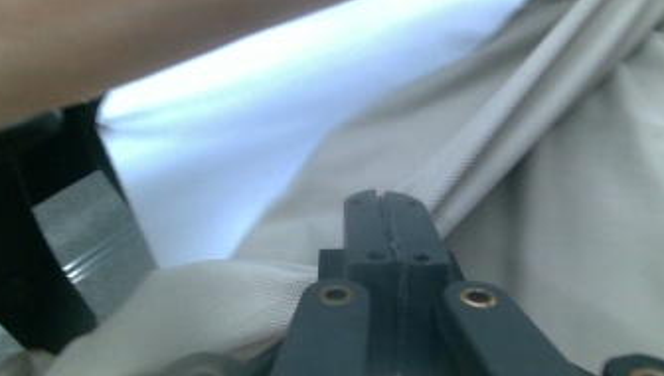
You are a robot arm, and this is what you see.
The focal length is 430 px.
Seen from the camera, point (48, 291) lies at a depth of 398 mm.
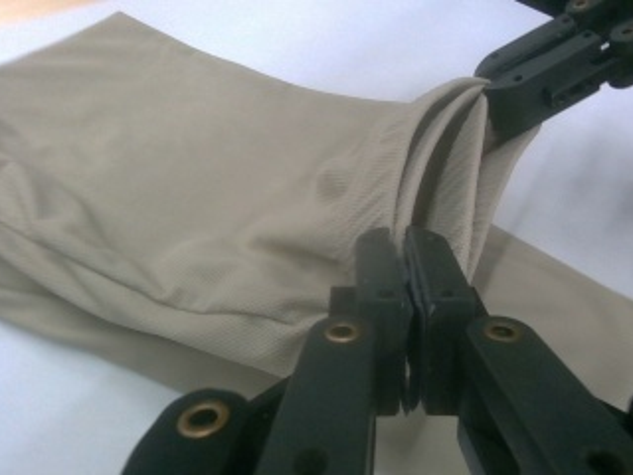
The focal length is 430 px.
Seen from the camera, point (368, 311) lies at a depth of 77 mm.
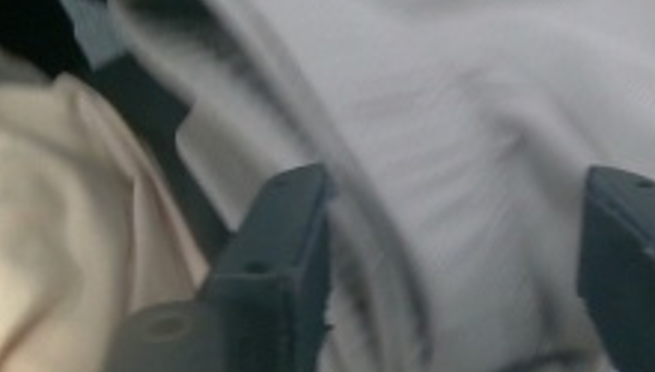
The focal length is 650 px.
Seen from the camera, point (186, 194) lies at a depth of 269 mm.
